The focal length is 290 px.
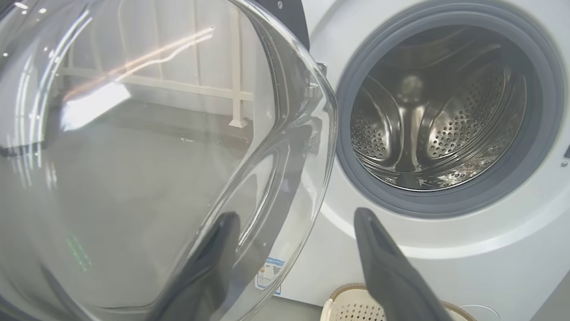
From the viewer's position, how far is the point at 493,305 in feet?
1.708

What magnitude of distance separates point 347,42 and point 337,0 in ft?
0.178

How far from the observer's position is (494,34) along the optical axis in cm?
35.0

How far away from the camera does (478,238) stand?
48.3 centimetres

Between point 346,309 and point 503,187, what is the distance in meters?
0.353

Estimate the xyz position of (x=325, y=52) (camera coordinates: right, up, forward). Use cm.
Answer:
(5.6, 14.8, 40.5)

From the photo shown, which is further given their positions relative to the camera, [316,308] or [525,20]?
[316,308]

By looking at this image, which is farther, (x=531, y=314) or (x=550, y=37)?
(x=531, y=314)

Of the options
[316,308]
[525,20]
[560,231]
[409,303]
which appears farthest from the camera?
[316,308]

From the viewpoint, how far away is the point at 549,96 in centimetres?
36.2

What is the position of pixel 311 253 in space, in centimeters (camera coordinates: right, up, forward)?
(5.1, -17.7, 56.0)

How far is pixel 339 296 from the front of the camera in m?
0.537

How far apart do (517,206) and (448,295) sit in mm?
211

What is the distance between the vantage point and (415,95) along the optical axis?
69.9 centimetres

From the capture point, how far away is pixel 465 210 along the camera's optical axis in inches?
18.47

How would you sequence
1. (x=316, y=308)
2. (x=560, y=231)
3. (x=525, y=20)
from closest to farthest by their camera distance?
(x=525, y=20) < (x=560, y=231) < (x=316, y=308)

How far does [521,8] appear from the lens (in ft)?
1.082

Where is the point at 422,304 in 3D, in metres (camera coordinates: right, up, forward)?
(0.033, -0.035, 0.069)

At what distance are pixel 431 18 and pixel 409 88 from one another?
13.98 inches

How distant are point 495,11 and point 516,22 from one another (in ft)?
0.098

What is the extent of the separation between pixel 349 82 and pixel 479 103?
17.82 inches

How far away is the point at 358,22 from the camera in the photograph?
0.383 meters

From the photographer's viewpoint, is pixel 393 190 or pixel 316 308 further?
pixel 316 308
